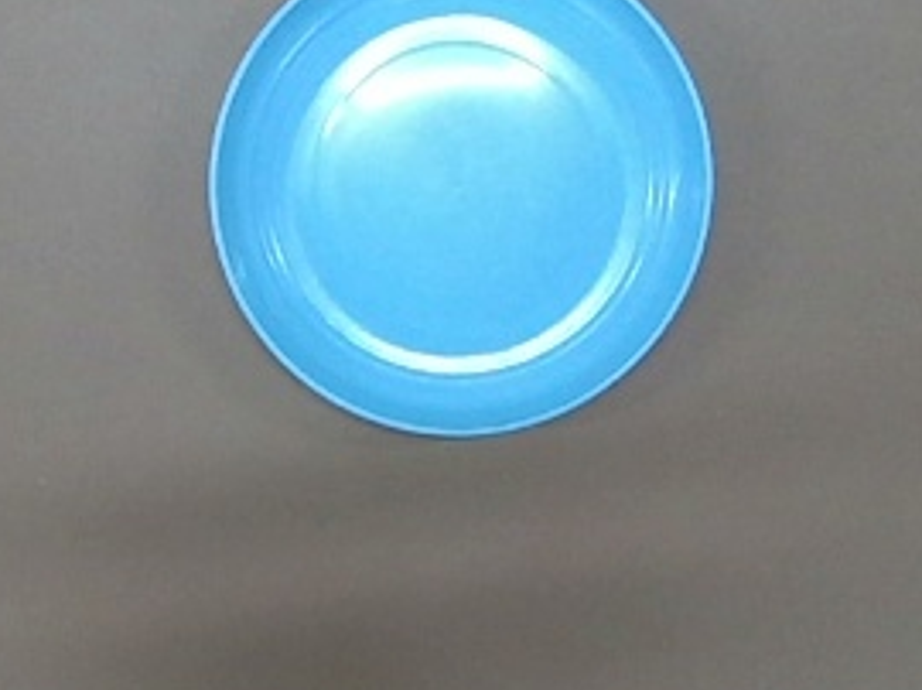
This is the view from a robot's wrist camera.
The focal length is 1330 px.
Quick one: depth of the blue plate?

54 cm

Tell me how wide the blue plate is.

20 cm

